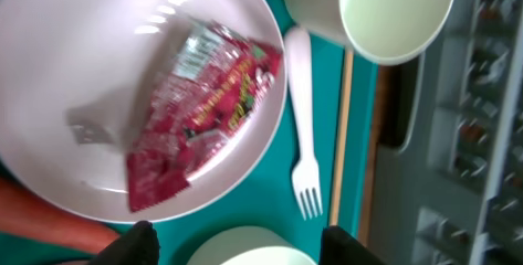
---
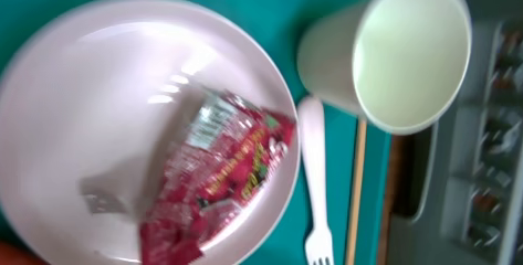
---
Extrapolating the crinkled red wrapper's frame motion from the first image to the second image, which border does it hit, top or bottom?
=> Bottom
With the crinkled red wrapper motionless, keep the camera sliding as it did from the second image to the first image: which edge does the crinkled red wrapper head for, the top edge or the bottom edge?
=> The top edge
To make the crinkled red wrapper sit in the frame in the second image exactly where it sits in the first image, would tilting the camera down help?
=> Yes
